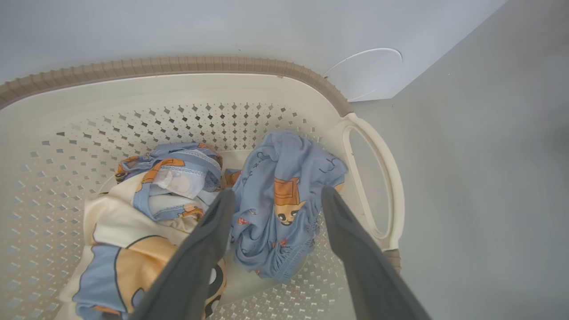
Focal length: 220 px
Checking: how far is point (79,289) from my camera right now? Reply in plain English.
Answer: 119 mm from the camera.
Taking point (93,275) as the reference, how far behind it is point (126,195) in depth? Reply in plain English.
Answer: That's about 21 mm.
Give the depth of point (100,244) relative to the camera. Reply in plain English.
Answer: Close to 130 mm.
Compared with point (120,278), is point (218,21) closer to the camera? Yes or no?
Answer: No
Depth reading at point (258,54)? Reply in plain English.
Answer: 215 mm or so.
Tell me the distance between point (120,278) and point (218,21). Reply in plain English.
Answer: 186 mm or so.
